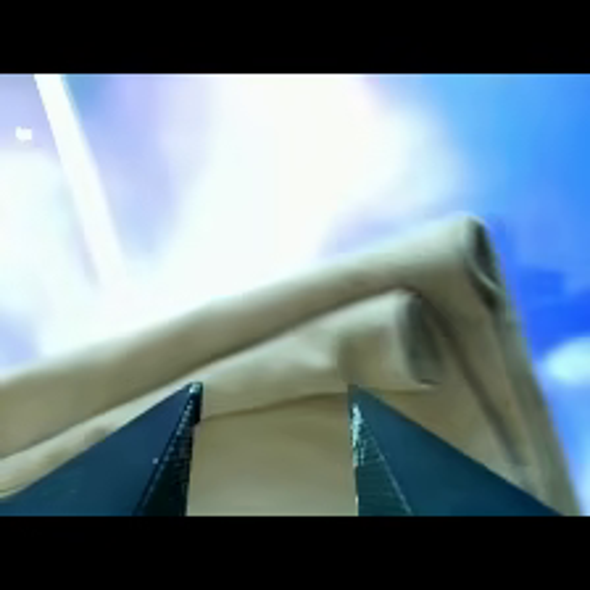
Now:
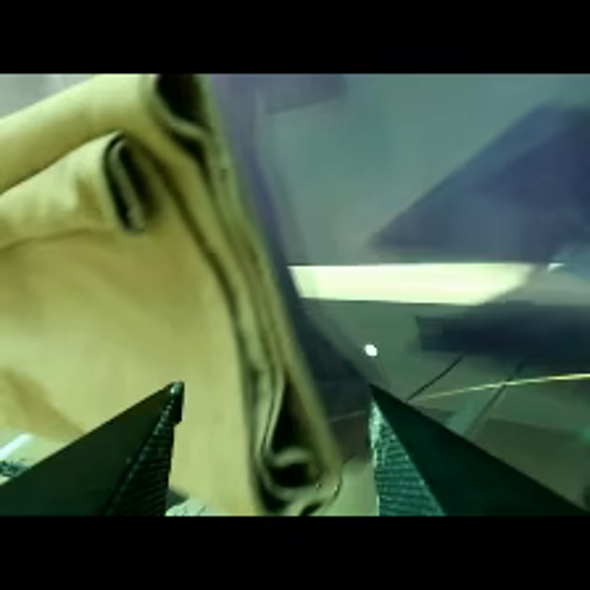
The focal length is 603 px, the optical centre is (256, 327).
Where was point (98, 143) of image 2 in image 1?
[384, 300]
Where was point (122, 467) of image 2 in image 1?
on the gripper
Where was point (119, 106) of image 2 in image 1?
[416, 267]
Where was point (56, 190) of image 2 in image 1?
[304, 349]
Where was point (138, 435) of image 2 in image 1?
on the gripper
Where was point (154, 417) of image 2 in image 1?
on the gripper
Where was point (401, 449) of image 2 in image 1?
on the gripper
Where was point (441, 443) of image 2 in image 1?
on the gripper
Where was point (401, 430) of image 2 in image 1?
on the gripper
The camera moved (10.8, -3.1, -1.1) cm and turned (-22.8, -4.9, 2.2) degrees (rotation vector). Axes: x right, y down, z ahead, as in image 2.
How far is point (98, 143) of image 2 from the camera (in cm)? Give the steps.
In image 1: (384, 300)
Lens distortion: small
Without the rotation = (384, 300) rotated by (22.8, 4.9, -2.2) degrees = (451, 30)
Shift in x = 451 − 98 = 353 px
Pixels from centre = 451 − 256 = 195 px
Depth = (focal length × move right − pixels from centre × move ahead) ÷ shift = (603 × 10.8 − 195 × (-1.1)) ÷ 353 = (6512.4 − (-214.5)) ÷ 353 = 6726.9 ÷ 353 = 19.1 cm
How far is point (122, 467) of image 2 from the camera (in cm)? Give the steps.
In image 1: it moves with the camera, so can't triangulate
Depth by eye ≈ 12.2 cm
